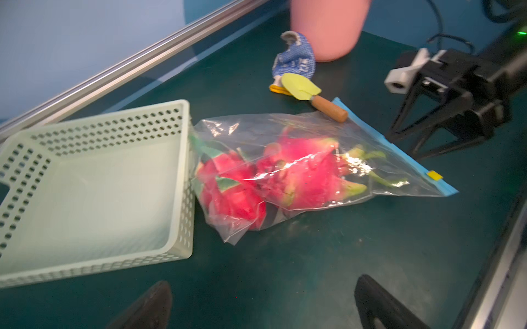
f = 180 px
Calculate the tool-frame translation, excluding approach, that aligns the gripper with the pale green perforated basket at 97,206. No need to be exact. left: 28cm, then down: 10cm
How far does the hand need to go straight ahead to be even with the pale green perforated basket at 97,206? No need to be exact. about 20cm
